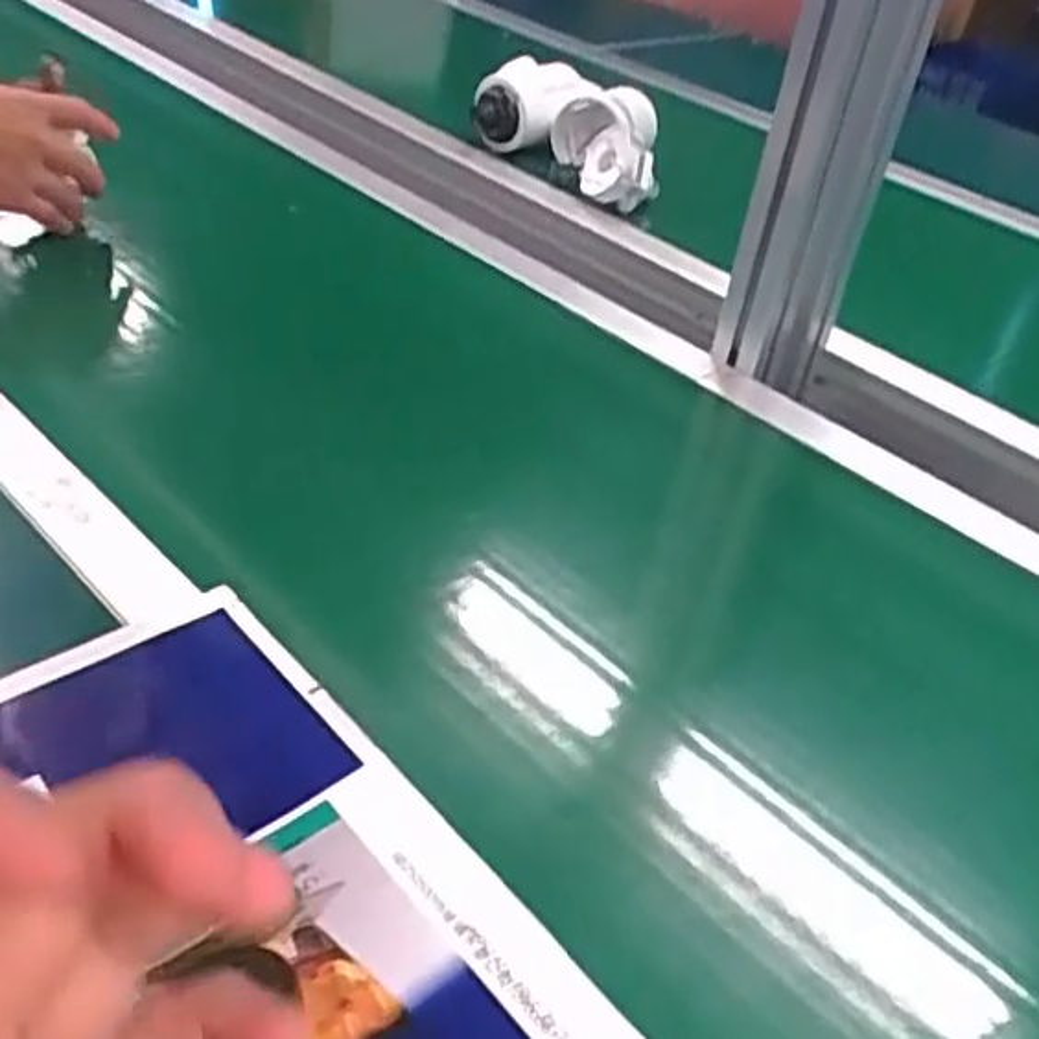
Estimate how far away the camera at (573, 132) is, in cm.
99.5
